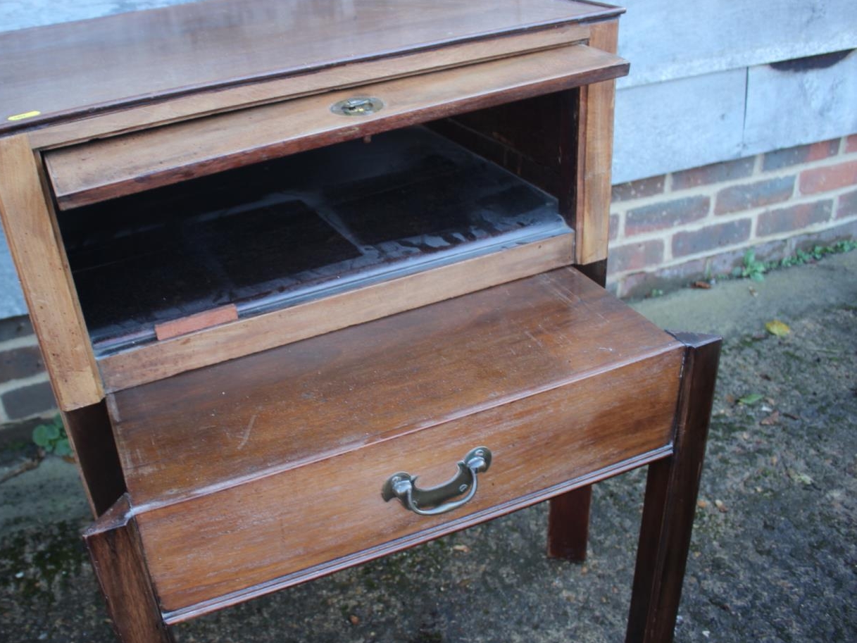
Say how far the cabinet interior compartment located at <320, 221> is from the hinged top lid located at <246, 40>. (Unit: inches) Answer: 7.1 inches
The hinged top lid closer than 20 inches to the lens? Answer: no
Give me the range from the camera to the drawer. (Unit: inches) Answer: 34.4 inches
